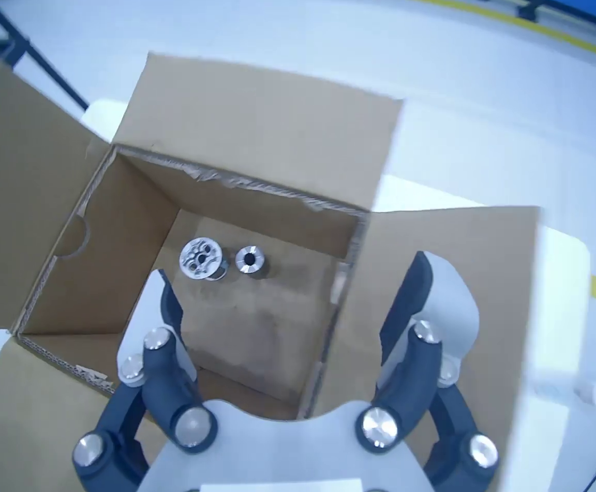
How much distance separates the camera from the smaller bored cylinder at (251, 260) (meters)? roughly 0.348 meters
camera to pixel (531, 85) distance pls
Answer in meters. roughly 1.267 meters
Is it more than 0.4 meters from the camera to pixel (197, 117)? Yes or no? no
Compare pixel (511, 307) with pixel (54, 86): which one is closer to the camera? pixel (511, 307)
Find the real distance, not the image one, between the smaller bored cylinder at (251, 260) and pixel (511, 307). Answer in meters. roughly 0.281 meters
